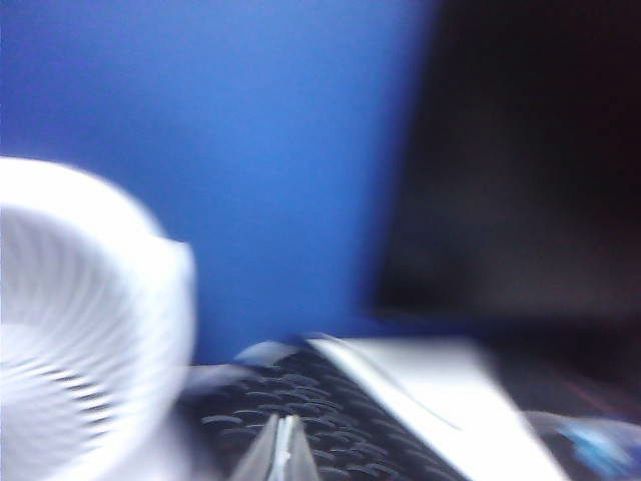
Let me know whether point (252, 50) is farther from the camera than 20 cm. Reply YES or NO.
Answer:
YES
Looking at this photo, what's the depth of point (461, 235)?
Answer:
The camera is 34.0 cm from point (461, 235).
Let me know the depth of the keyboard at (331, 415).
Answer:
39.8 cm, roughly.
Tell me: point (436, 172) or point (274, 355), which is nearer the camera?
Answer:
Point (436, 172) is nearer.
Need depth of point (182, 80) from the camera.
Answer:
About 33.2 cm.
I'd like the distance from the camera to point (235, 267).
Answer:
That's 42.8 cm.
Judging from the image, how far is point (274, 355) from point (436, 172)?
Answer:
Looks like 25.7 cm.
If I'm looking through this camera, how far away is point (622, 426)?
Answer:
Close to 43.8 cm.
